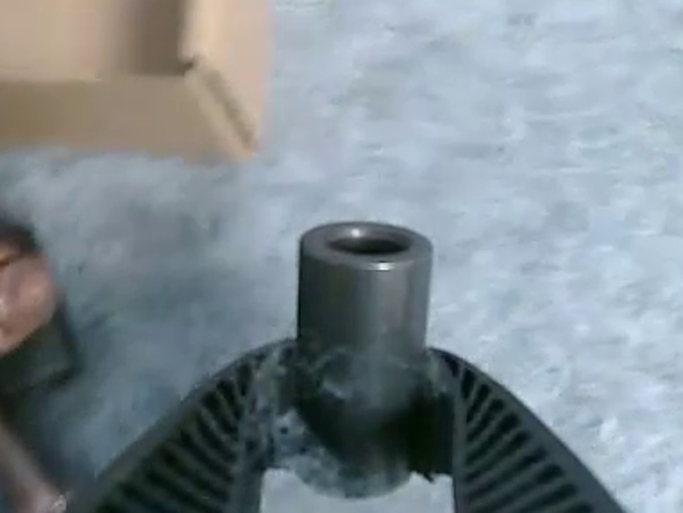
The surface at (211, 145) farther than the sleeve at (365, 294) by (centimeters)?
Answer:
7.3
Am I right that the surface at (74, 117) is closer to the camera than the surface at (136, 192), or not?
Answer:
yes
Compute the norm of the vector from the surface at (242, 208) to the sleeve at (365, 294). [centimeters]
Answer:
9.1
